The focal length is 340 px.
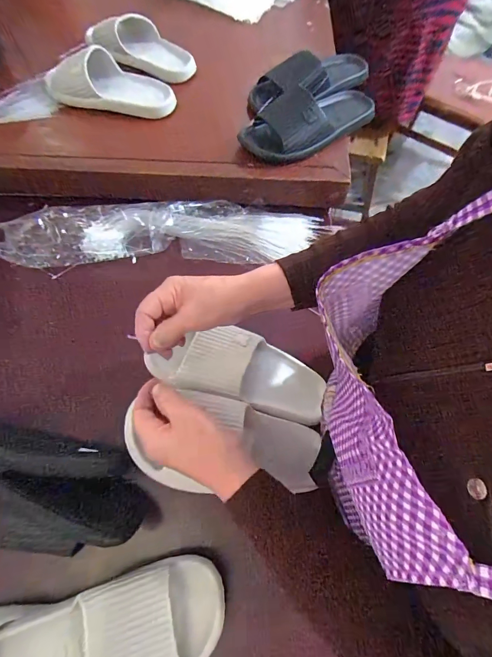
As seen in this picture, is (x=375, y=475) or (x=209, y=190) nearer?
(x=375, y=475)

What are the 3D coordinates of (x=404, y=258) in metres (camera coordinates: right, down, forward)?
(0.107, -0.047, 0.231)

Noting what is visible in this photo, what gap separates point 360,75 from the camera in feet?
2.34

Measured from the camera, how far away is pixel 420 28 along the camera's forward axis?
930 millimetres

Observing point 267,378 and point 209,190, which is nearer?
point 267,378

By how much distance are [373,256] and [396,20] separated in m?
1.05

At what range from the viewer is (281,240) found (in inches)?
25.00

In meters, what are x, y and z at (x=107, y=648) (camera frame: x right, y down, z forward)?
(-0.130, 0.299, 0.321)

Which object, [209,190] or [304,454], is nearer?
[304,454]

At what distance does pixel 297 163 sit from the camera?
62.1cm

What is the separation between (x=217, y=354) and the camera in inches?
17.11

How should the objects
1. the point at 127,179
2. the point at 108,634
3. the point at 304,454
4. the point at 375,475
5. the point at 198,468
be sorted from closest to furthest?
1. the point at 375,475
2. the point at 198,468
3. the point at 108,634
4. the point at 304,454
5. the point at 127,179

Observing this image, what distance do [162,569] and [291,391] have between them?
10.22 inches

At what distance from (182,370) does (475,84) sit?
5.968ft

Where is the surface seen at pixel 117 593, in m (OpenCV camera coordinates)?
(-0.131, 0.268, 0.348)

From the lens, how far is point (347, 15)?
2.993ft

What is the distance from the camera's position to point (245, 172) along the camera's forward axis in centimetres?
61.1

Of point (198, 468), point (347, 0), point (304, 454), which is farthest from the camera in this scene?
point (347, 0)

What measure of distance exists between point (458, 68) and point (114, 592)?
81.12 inches

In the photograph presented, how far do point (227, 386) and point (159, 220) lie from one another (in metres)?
0.34

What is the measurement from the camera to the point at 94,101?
0.64 meters

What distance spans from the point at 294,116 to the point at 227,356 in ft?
1.56

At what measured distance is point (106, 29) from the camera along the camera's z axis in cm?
71.0
